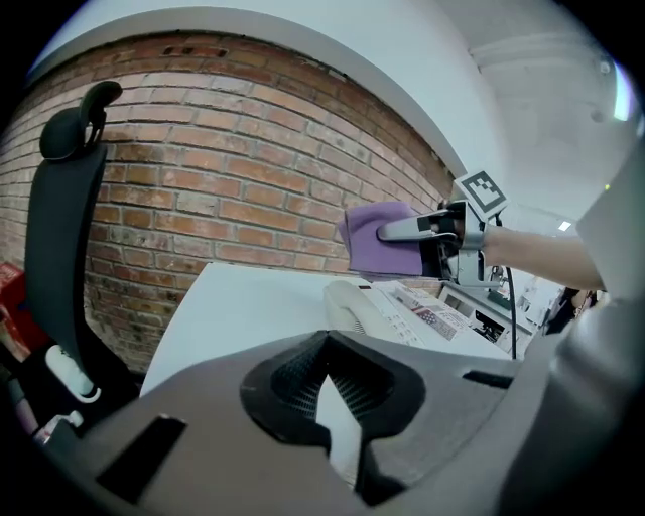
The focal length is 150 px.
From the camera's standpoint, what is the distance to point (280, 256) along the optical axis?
1.549 ft

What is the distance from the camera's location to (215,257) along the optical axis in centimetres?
38.8

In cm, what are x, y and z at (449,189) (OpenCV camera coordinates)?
(79.7, -42.4, 76.1)

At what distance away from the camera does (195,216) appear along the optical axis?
0.331 m

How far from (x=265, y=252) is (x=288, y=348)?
0.411 metres

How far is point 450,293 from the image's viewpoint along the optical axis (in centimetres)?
104.1

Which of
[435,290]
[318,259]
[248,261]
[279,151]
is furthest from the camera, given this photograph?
[435,290]

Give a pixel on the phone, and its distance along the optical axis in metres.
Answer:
(388, 313), 0.287 metres

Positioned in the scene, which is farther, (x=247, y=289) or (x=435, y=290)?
(x=435, y=290)

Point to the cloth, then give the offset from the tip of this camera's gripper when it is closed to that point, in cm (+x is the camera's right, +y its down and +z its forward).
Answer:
[378, 243], offset (7.4, -7.3, 11.3)

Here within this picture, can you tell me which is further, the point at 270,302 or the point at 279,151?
the point at 279,151

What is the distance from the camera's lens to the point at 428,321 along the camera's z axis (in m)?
0.382

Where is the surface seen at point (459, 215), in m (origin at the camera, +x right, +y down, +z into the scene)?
(0.177, -0.055, 0.159)

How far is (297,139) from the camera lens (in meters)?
0.375

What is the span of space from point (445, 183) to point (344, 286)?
3.151 feet

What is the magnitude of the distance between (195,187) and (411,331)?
2.005 ft

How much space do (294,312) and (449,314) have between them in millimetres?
482

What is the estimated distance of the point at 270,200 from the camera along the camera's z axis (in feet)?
1.329

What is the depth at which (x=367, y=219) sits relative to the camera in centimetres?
21.9
